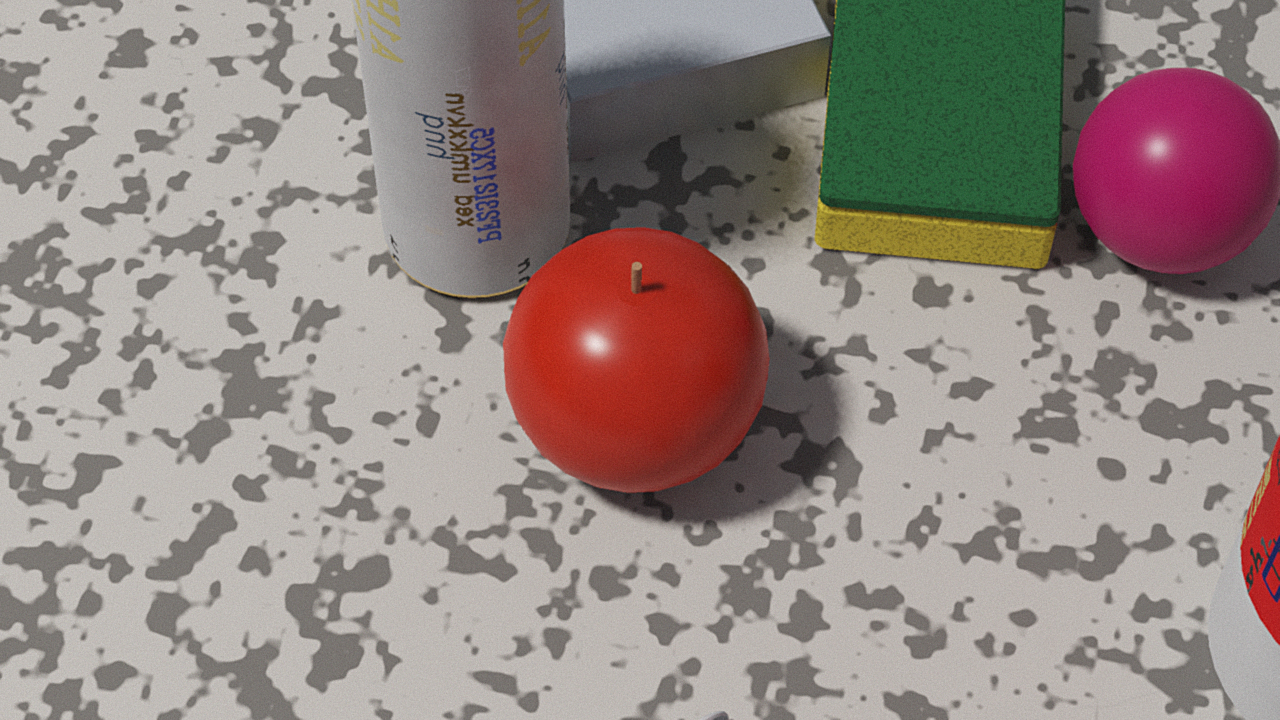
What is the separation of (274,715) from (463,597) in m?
0.06

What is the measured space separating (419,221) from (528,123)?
0.05 meters

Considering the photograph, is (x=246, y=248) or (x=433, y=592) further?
(x=246, y=248)

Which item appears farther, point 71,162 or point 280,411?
point 71,162

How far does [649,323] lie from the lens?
1.995ft

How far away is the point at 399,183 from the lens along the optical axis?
2.135 ft

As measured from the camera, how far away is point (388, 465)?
0.66 meters

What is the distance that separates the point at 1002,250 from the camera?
68.7cm

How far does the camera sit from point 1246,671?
1.992 ft

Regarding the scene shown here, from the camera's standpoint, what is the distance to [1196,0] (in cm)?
75.1

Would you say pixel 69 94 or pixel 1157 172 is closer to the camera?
pixel 1157 172

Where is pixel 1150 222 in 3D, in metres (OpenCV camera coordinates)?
(0.136, -0.037, 0.658)

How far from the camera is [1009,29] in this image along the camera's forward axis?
709 millimetres

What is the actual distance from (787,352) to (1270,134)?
143mm

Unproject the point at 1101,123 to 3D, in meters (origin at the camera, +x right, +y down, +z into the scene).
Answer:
(0.125, -0.064, 0.667)

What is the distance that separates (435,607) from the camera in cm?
63.5

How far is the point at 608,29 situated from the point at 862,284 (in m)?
0.10
